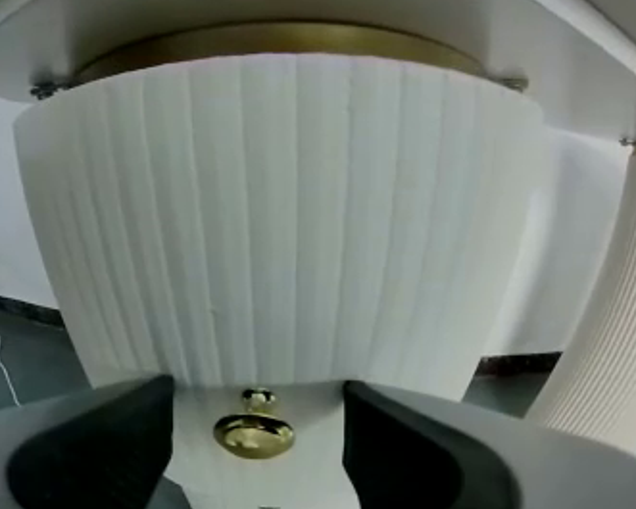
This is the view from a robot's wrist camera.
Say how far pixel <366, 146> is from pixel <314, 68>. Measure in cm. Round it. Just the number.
2

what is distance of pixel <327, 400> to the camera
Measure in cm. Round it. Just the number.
9

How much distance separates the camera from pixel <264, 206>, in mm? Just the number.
66

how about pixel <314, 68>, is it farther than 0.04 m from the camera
Yes.

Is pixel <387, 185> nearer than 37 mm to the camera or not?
No.

